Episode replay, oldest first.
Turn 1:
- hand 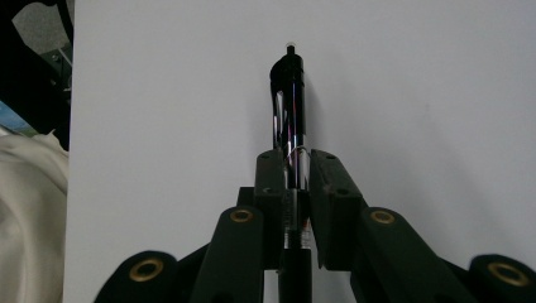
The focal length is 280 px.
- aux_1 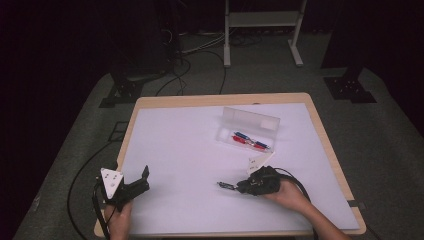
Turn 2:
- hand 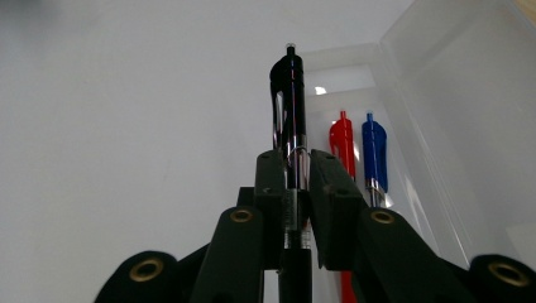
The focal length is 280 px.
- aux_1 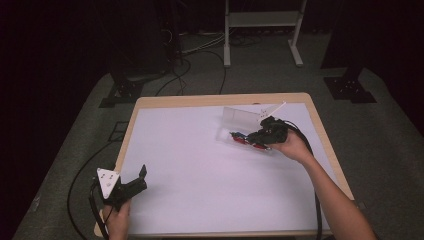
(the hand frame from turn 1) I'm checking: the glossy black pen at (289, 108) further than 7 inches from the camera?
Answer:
No
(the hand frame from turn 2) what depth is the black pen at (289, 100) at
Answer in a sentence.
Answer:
The black pen at (289, 100) sits about 4.3 inches away.
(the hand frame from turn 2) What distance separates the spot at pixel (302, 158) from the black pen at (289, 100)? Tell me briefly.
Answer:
About 1.1 inches, straight-line.
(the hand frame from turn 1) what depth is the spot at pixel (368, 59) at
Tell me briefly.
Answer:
Approximately 6.4 inches.
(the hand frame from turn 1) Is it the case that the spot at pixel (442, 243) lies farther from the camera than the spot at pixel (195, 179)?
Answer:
No
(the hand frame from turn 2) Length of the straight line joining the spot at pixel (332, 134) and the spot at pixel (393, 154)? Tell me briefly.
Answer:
About 1.8 inches, straight-line.
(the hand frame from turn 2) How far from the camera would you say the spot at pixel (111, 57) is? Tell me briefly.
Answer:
About 10.0 inches from the camera.
